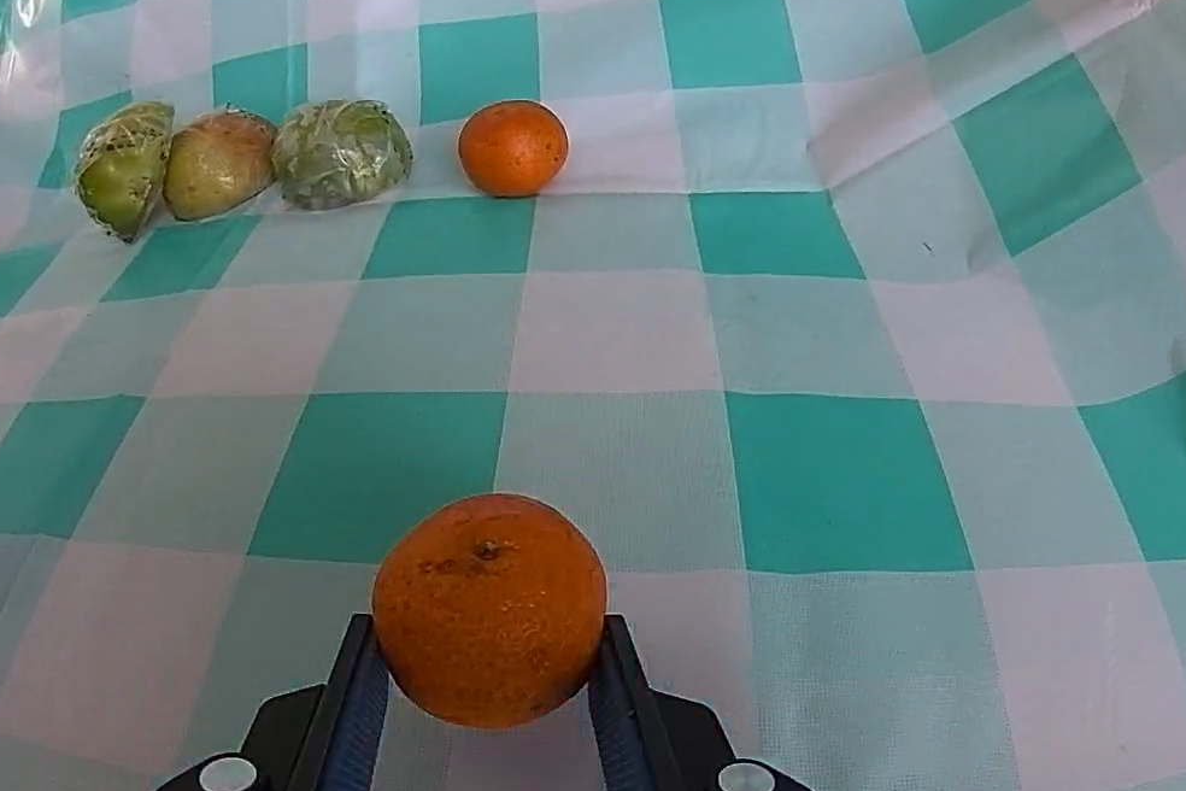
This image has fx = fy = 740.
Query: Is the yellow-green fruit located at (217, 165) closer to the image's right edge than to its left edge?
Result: no
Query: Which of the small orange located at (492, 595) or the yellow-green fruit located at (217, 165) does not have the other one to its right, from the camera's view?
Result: the small orange
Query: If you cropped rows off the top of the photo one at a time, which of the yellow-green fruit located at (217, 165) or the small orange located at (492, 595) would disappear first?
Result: the yellow-green fruit
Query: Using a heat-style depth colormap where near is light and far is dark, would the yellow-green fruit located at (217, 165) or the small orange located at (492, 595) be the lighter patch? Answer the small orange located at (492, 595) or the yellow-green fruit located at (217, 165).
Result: the small orange
